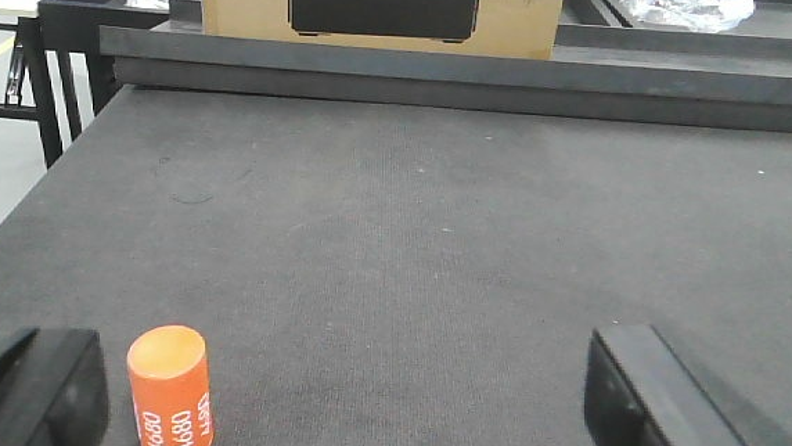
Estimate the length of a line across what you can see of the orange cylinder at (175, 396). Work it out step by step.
True span ~ 4.3 cm
Opposite edges: (133, 401), (209, 393)
Span in pixels = sqrt((209 - 133)**2 + (401 - 393)**2) = 76 px
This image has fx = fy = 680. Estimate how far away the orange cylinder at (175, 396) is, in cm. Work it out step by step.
Depth = focal length * true span / span in pixels = 680 * 4.3 / 76 = 38.5 cm
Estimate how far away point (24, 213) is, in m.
0.66
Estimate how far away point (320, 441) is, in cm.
44.5
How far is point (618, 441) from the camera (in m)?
0.10
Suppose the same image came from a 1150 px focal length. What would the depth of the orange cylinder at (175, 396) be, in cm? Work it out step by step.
Depth = focal length * true span / span in pixels = 1150 * 4.3 / 76 = 65.1 cm
